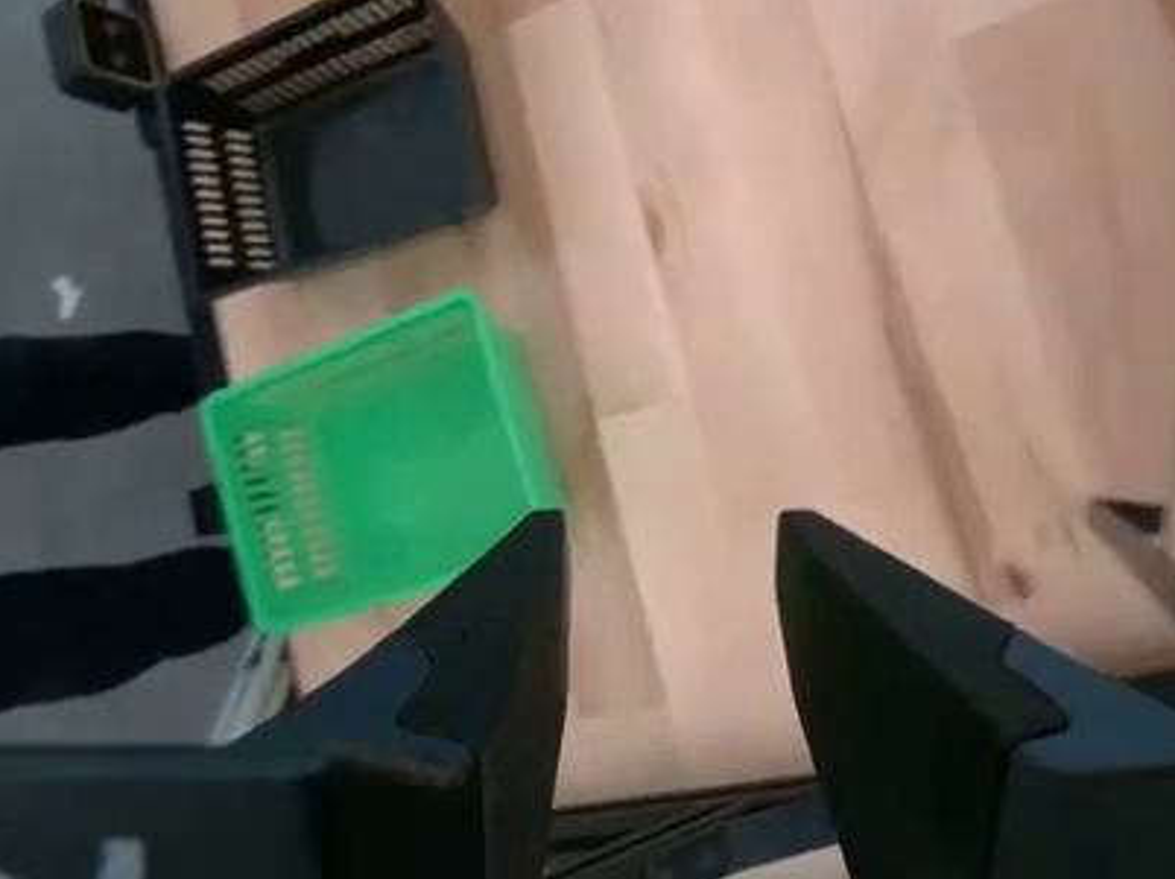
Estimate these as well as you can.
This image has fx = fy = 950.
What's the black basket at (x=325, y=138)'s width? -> 0.111 m
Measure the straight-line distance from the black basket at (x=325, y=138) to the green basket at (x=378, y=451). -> 0.161 m
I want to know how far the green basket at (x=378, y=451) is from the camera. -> 0.462 m
